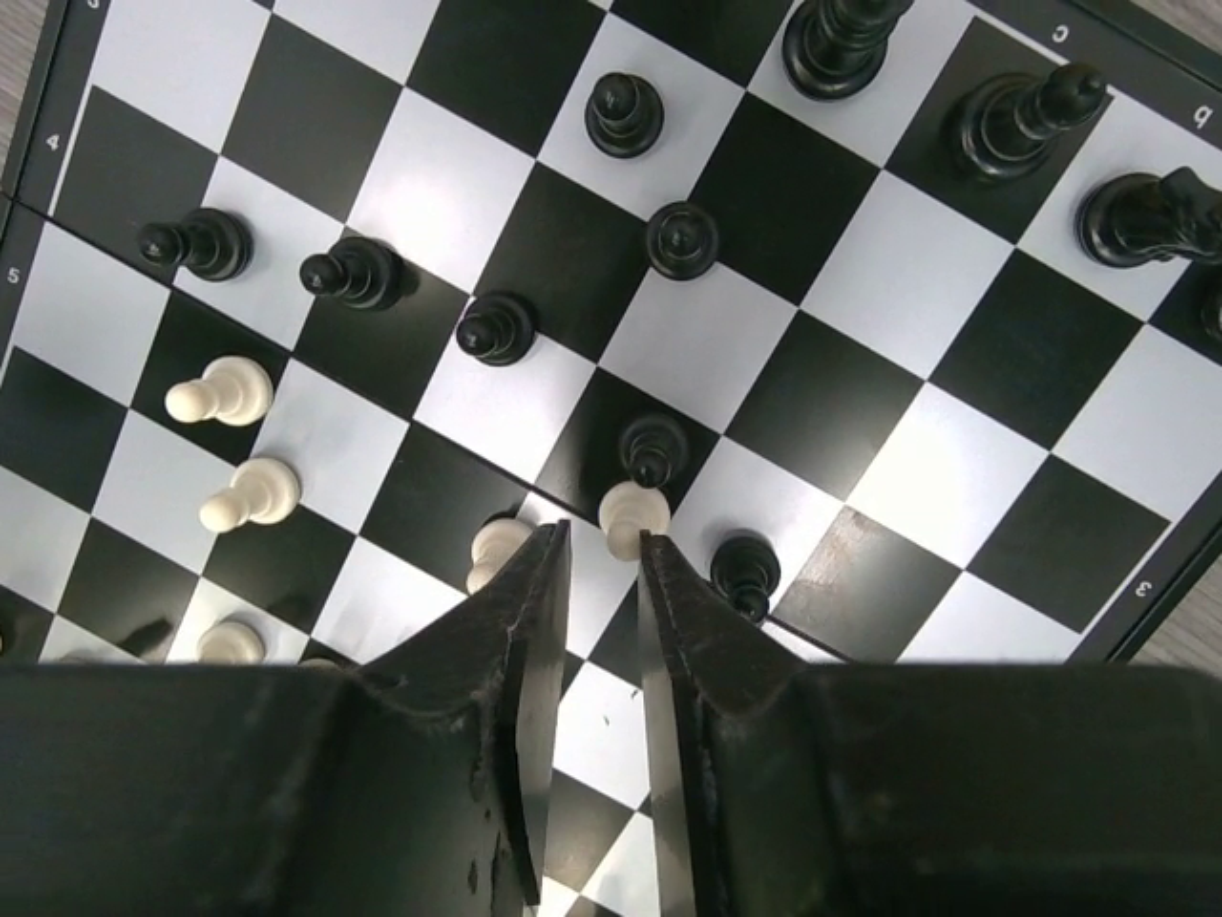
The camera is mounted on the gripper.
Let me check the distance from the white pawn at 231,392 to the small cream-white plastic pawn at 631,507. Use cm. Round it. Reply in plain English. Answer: From the white pawn at 231,392 to the small cream-white plastic pawn at 631,507 it is 9 centimetres.
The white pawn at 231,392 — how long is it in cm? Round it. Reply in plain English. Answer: The estimated length of the white pawn at 231,392 is 2 centimetres.
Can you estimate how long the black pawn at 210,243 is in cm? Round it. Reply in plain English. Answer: The object referred to as the black pawn at 210,243 is roughly 2 centimetres long.
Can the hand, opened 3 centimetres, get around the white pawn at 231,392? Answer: Yes
